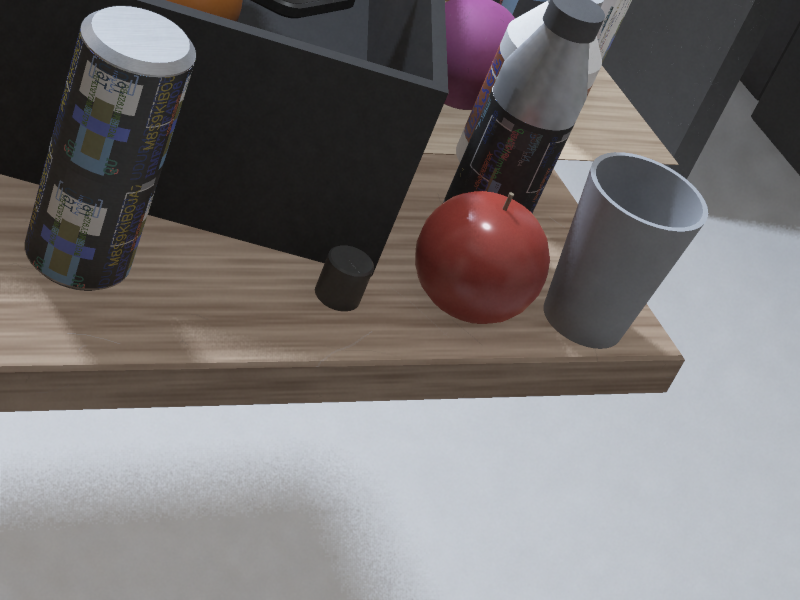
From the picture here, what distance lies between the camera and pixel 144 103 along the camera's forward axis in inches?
30.56

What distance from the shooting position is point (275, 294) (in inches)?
35.15

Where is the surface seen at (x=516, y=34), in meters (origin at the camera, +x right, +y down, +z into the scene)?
(0.067, -0.153, 1.002)

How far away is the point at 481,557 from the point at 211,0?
3.618ft

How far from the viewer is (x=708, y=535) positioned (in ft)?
6.974

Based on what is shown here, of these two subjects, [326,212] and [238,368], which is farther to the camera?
[326,212]

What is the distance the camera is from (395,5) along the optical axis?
1.050 m

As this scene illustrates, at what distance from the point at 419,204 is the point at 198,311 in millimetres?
190

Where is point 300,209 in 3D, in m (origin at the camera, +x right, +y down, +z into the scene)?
(-0.052, -0.047, 0.905)

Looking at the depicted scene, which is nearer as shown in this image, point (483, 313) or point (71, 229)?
point (71, 229)

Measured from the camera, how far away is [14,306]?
81.9 centimetres

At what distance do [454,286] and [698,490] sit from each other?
1.362m

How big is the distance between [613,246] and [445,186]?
15.5cm

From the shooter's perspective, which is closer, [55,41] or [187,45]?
[187,45]

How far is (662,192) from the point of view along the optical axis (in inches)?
37.17

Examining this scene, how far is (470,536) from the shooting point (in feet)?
6.504

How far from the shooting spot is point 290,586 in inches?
72.08

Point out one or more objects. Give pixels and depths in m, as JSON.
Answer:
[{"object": "bottle", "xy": [532, 107], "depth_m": 0.920}, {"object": "cylinder", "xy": [344, 278], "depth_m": 0.886}]
